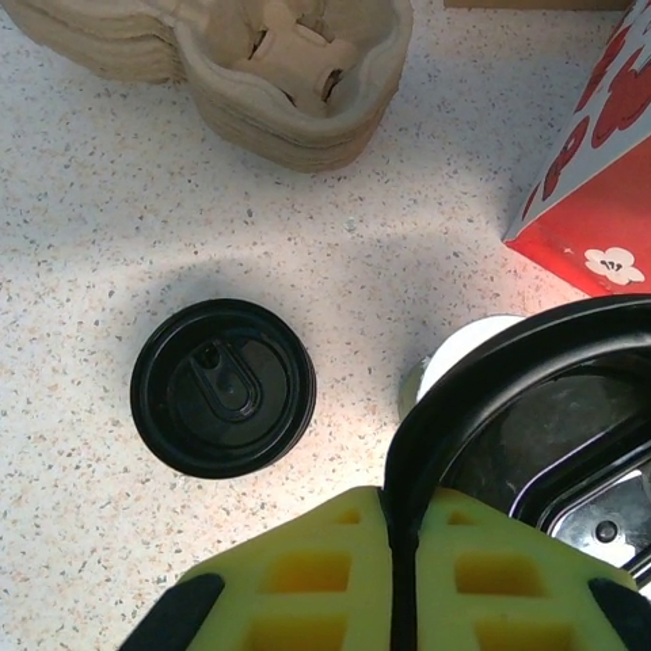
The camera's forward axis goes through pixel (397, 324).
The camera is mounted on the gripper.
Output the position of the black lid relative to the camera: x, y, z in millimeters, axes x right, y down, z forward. (-91, 29, 279)
